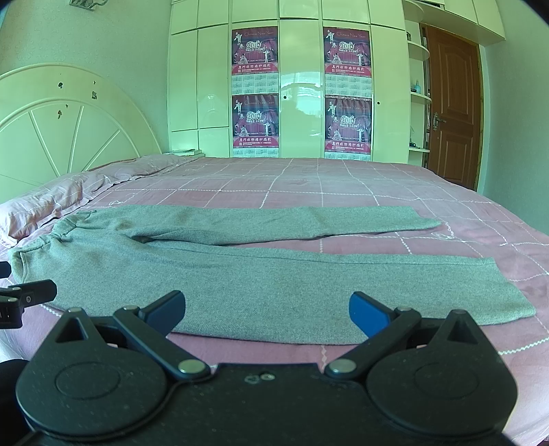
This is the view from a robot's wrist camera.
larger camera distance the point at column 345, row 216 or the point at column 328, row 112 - the point at column 328, row 112
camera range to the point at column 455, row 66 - 1.68 m
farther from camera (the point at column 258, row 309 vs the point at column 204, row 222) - the point at column 204, row 222
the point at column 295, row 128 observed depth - 1.88 m
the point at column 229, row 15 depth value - 1.50 m
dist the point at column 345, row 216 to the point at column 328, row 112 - 1.57 m
